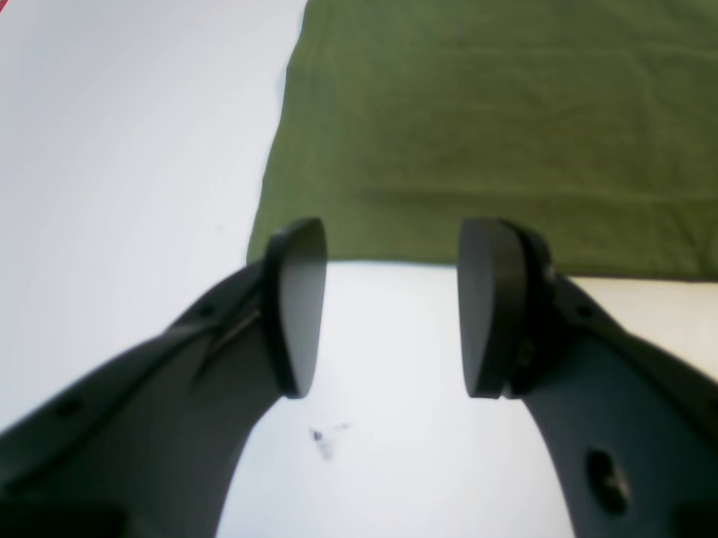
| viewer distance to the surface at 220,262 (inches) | 8.9 |
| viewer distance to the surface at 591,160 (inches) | 8.0 |
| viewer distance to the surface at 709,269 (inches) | 6.7 |
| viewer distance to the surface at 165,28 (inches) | 12.4 |
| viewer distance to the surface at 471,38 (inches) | 9.9 |
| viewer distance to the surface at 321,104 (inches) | 10.0 |
